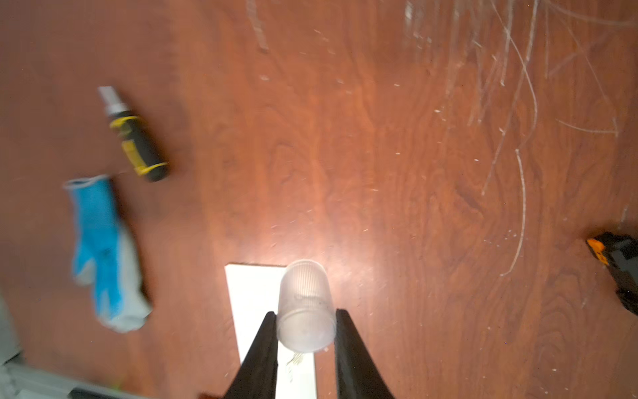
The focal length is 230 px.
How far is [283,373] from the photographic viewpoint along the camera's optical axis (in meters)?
0.319

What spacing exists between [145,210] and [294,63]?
0.272 m

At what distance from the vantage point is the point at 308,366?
30.5cm

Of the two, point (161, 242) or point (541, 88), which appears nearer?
point (541, 88)

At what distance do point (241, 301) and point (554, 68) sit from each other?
39.3 cm

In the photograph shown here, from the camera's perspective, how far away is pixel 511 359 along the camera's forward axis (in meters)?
0.257

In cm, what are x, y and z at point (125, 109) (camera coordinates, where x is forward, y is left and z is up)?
(25.7, 23.5, 10.3)

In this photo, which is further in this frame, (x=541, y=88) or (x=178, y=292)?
(x=178, y=292)

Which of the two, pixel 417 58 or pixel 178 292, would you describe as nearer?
pixel 417 58

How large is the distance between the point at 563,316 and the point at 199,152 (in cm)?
41.7

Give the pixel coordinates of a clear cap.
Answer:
[306,291]

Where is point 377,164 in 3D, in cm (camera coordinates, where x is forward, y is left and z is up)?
(23.4, -5.8, 3.4)

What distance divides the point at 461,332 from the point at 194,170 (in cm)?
35.7

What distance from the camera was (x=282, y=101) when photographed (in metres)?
0.236

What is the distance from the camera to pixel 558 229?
8.64 inches

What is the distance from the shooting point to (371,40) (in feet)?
0.686

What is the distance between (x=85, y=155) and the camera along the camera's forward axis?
11.85 inches

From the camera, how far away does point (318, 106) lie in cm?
23.1
